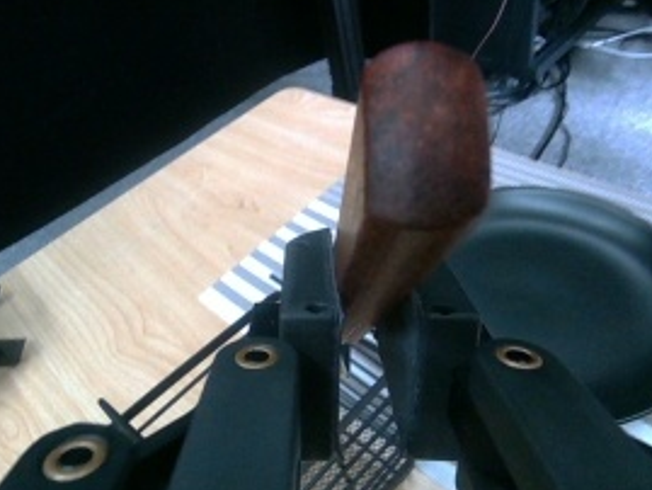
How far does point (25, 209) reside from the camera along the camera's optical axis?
2.677 ft

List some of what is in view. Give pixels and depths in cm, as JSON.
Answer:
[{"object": "wooden-handled utensil", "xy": [410, 178], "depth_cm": 5.1}]

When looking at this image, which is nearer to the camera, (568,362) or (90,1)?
(568,362)

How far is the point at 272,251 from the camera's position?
476 millimetres

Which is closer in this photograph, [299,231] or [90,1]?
[299,231]

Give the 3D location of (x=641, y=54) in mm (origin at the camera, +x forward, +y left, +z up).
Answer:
(1644, -959, 580)

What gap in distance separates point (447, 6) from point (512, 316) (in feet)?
4.313

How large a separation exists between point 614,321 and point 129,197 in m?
0.480

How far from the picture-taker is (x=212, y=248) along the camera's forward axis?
0.494 metres

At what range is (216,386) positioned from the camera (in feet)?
0.210

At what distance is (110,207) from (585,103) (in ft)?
4.615

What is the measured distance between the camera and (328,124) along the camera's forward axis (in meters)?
0.614

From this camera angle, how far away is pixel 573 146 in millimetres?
1400

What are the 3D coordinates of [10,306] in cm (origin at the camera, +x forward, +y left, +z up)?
(48.6, 30.0, -5.9)

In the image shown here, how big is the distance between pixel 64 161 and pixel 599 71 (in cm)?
152.3

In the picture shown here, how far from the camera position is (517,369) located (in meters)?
0.069

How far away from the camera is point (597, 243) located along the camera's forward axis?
39.5cm

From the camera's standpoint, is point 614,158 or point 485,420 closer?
point 485,420
